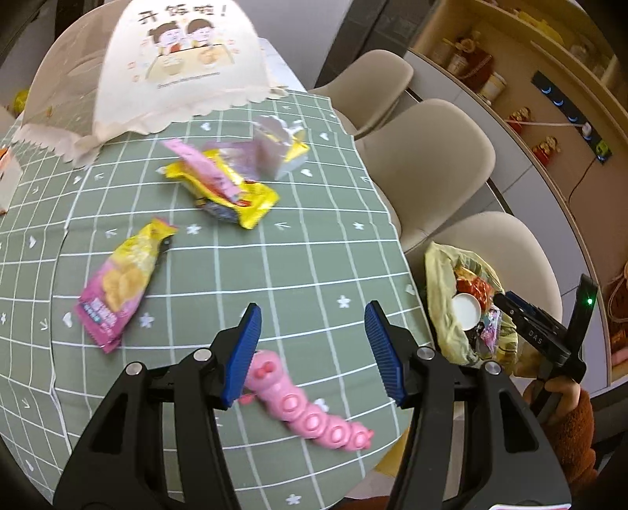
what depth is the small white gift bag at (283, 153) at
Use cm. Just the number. 26.4
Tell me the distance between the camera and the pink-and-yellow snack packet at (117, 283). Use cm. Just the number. 16.2
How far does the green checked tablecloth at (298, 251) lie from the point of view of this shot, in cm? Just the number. 26.0
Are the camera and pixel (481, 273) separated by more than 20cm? yes
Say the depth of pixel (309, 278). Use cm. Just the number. 24.9
